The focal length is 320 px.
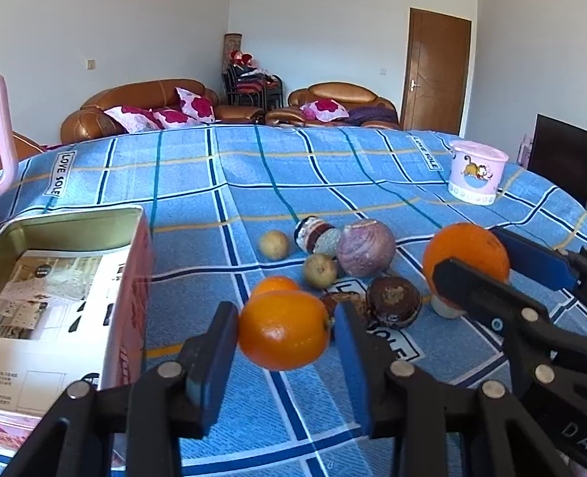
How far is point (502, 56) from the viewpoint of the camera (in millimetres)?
2593

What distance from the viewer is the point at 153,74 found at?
2749 millimetres

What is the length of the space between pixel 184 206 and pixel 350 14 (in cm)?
436.3

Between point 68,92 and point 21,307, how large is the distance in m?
2.625

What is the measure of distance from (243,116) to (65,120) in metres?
1.895

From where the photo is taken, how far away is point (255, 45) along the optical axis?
3859 millimetres

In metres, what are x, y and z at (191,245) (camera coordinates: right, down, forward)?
(-0.094, 0.007, 0.278)

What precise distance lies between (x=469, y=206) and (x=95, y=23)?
302.8 centimetres

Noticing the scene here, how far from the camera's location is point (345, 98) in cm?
353.8

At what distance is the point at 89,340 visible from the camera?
0.167m

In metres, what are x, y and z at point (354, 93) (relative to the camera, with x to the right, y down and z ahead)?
(0.773, -1.798, 3.549)

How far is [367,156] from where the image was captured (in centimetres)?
50.0

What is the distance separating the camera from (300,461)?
0.121 m

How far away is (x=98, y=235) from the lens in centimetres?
24.5

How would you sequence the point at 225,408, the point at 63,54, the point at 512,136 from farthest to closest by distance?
the point at 512,136
the point at 63,54
the point at 225,408

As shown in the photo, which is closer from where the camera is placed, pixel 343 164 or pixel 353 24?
pixel 343 164

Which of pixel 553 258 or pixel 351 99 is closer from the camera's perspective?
pixel 553 258

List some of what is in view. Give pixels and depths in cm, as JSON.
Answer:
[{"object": "pink cartoon tub", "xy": [476, 171], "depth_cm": 40.8}, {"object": "purple round fruit", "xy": [365, 248], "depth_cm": 23.0}, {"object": "open pink tin", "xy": [40, 290], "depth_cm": 19.7}, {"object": "blue checked tablecloth", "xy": [244, 188], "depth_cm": 38.4}, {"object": "orange", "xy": [283, 330], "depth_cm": 11.5}]
